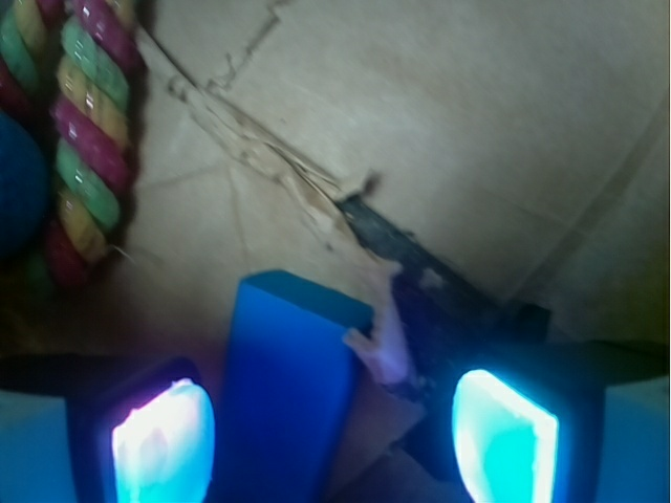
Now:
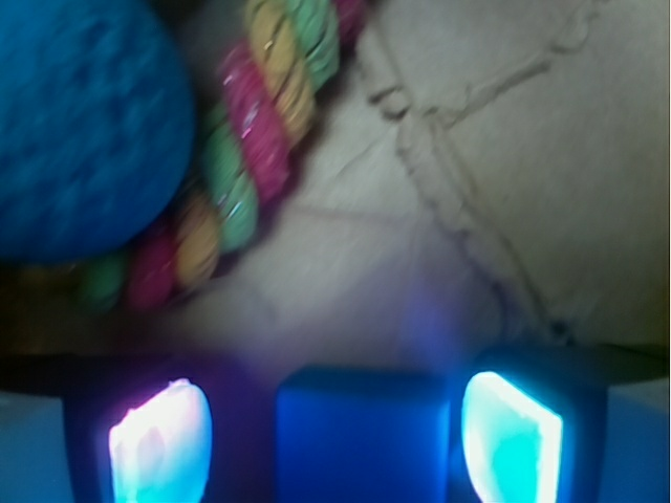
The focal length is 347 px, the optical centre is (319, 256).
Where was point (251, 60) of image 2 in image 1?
[66, 96]
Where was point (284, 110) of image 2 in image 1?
[99, 120]
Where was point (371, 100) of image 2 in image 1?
[170, 90]
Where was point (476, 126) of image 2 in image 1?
[244, 80]
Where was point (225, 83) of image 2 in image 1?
[56, 117]
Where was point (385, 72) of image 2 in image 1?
[172, 68]
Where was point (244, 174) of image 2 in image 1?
[86, 172]
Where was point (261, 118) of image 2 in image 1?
[83, 131]
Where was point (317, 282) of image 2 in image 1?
[179, 236]
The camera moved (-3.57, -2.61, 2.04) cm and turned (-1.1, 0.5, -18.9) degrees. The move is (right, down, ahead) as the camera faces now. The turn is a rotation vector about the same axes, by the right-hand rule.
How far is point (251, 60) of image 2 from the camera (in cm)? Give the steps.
In image 1: (66, 96)
Lens distortion: too large to triangulate
Depth ≈ 6.0 cm
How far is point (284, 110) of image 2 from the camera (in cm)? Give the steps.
In image 1: (99, 120)
Lens distortion: too large to triangulate
Depth ≈ 6.2 cm
